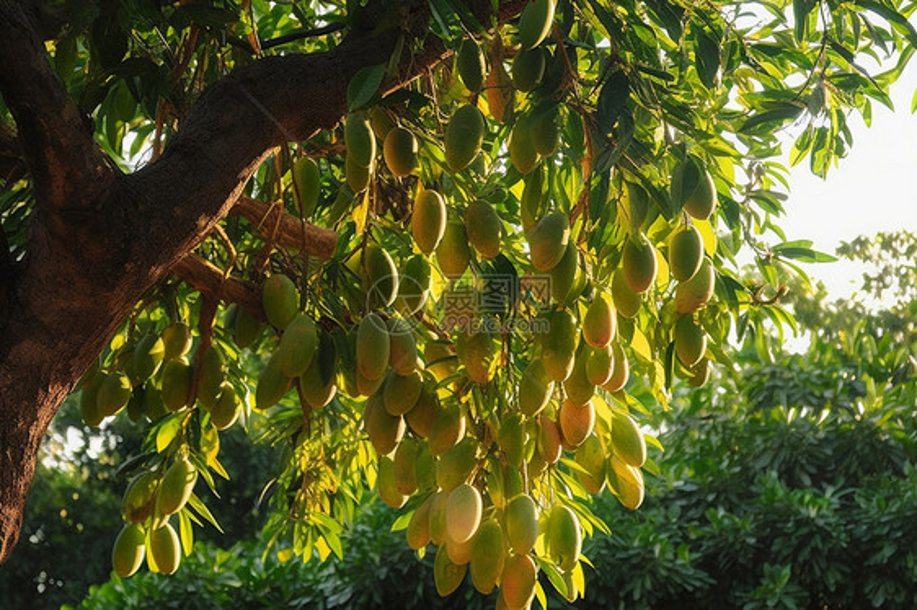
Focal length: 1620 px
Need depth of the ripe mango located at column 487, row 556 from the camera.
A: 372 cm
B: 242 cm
B
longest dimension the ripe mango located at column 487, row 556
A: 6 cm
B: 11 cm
B
